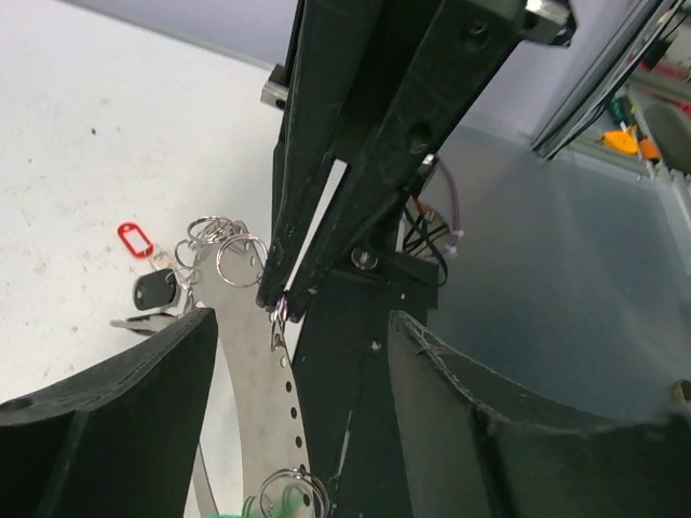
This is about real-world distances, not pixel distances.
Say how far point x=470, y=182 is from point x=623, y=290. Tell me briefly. The 3D distance between point x=470, y=182 and point x=623, y=290 comes to 9.6 inches.
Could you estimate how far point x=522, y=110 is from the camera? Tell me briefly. Point x=522, y=110 appears at a camera distance of 30.0 inches.
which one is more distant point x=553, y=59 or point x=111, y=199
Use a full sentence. Of point x=553, y=59 and point x=111, y=199, the more remote from the camera is point x=553, y=59.
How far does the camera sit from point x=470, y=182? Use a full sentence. The distance between the camera and point x=470, y=182 comes out to 26.7 inches.
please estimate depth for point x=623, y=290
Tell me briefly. From the lens, point x=623, y=290 is about 24.9 inches away.
